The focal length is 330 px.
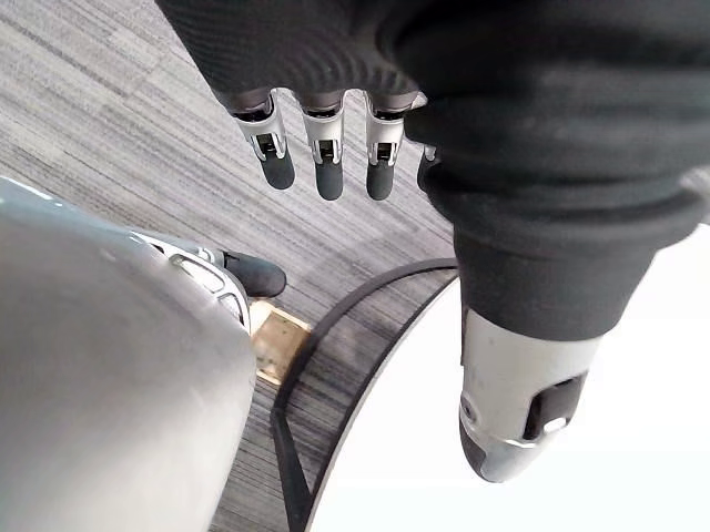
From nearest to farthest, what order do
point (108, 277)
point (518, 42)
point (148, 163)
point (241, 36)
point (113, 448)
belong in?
point (518, 42)
point (241, 36)
point (113, 448)
point (108, 277)
point (148, 163)

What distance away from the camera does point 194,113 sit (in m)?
0.568

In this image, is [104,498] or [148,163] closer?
[104,498]

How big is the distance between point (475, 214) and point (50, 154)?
688mm

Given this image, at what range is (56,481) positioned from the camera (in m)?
0.081

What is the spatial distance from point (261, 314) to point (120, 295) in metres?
0.420

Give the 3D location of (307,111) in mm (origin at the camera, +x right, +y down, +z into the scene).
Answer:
(-26, -75, 153)

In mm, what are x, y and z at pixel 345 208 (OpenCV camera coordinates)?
(-34, -122, 615)

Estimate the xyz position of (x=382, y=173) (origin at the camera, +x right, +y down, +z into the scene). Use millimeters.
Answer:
(11, -62, 204)

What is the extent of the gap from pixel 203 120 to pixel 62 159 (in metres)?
0.214

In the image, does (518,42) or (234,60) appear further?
(234,60)

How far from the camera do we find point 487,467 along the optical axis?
86 mm

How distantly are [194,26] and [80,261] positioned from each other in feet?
0.355

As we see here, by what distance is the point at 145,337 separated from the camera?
138 millimetres

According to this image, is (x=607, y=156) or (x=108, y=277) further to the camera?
(x=108, y=277)

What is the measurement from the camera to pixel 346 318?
589 millimetres

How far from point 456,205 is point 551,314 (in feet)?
0.087

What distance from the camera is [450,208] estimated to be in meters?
0.066

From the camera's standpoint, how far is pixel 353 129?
2.099 feet

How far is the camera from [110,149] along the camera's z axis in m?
0.529

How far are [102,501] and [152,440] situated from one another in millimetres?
25

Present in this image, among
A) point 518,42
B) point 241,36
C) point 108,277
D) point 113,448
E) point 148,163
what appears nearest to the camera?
point 518,42

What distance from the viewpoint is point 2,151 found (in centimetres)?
48.9
